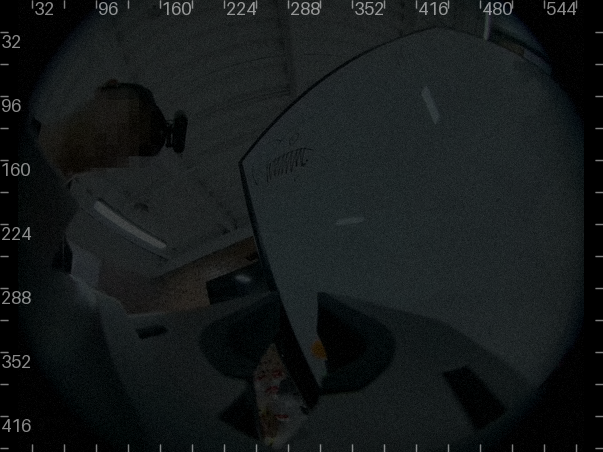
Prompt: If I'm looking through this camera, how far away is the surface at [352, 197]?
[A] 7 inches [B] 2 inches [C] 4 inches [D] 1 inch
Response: [A] 7 inches

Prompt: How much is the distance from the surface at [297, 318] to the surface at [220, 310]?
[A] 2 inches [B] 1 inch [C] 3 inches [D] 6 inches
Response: [D] 6 inches

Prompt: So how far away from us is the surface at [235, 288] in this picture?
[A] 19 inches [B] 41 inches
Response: [B] 41 inches

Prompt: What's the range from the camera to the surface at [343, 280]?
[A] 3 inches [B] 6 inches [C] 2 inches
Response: [B] 6 inches

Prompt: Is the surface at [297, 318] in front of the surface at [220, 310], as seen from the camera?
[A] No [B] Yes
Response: [A] No

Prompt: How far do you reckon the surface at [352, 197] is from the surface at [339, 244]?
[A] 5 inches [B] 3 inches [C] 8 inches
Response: [B] 3 inches

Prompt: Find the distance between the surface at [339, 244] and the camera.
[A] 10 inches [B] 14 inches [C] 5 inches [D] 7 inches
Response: [D] 7 inches

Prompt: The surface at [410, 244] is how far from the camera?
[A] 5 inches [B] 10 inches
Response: [A] 5 inches

